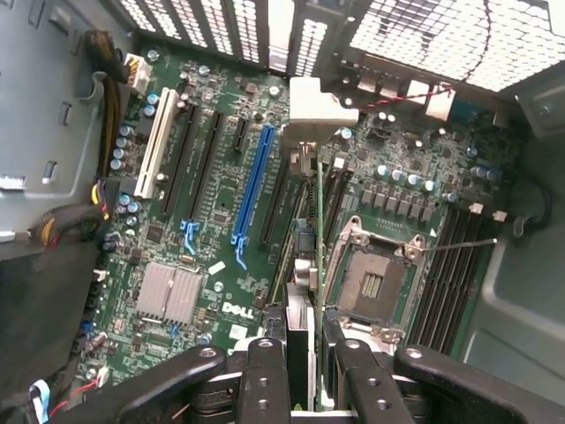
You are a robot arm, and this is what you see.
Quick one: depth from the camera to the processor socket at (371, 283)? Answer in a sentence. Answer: I'd say 0.287 m.
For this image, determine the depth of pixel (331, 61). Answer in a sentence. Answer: The depth is 0.259 m.
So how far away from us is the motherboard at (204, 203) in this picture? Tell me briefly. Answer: Depth: 0.281 m.
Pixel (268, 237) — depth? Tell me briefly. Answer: 0.275 m.
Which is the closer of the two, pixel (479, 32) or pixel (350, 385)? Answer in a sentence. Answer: The nearer one is pixel (350, 385).
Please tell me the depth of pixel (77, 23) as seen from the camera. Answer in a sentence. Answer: That's 0.205 m.
